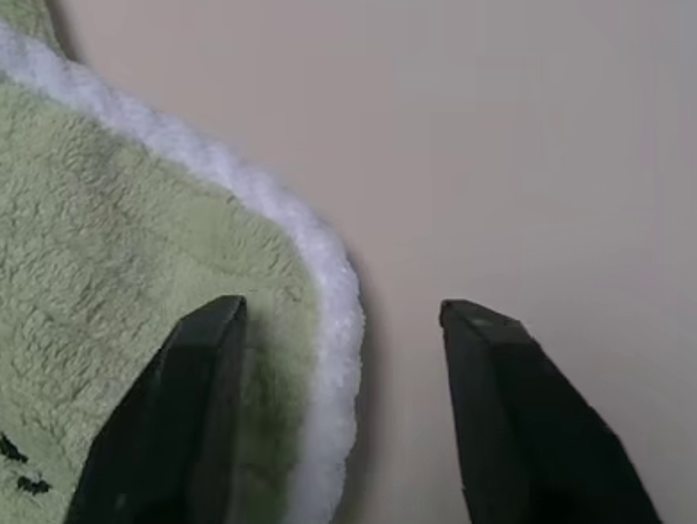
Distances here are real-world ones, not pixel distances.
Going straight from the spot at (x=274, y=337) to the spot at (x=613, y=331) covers 75 millimeters.
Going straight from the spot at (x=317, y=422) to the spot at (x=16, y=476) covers 63 millimeters.
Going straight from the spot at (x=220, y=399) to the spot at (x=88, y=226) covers 50 millimeters.
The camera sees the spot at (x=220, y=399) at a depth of 93 millimeters.
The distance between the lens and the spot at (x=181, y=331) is 102 millimeters.
